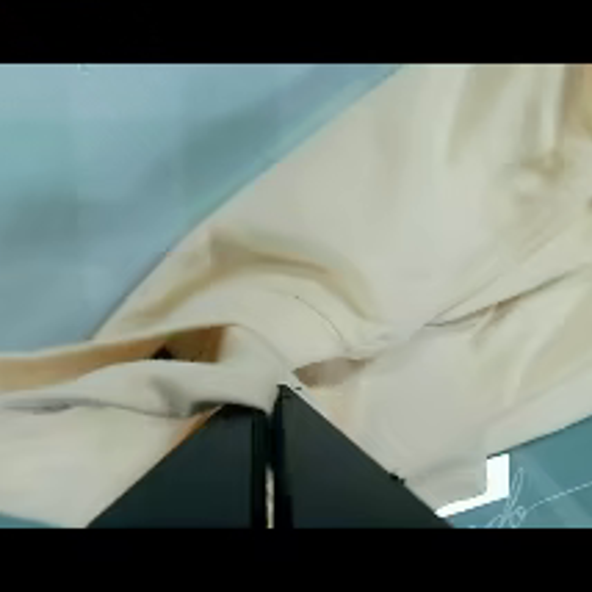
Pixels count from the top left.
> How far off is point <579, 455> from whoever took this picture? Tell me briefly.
15.3 inches or so.
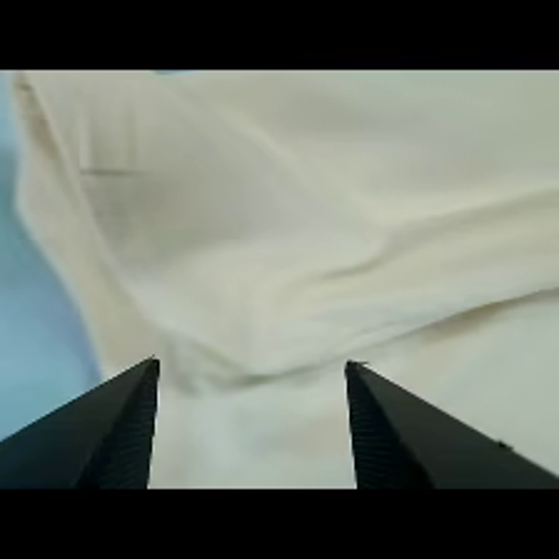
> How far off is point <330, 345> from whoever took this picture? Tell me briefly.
9.5 inches or so.
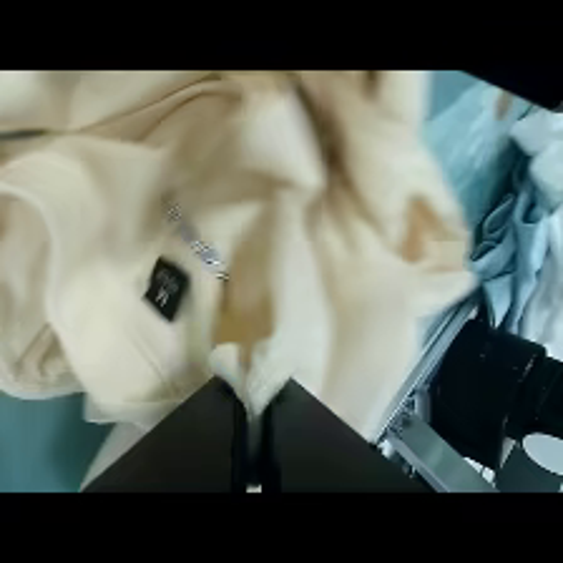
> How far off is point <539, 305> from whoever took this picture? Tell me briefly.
23.6 inches or so.
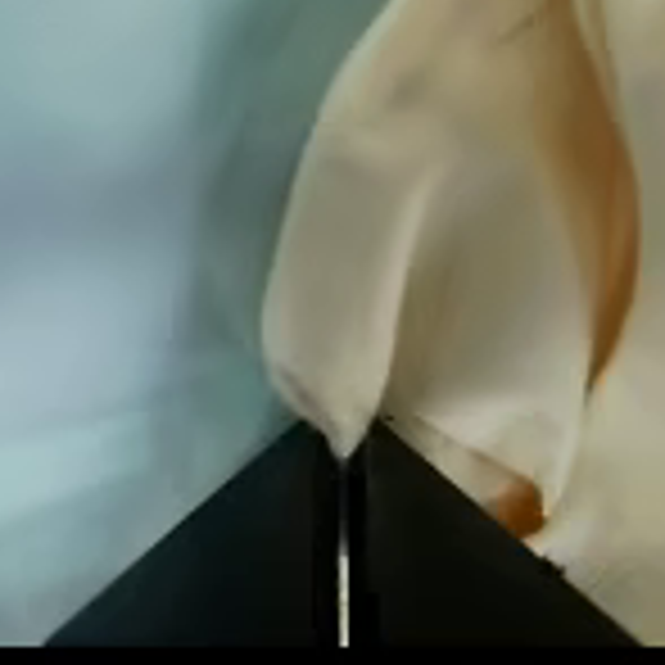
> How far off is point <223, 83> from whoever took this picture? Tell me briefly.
4.9 inches or so.
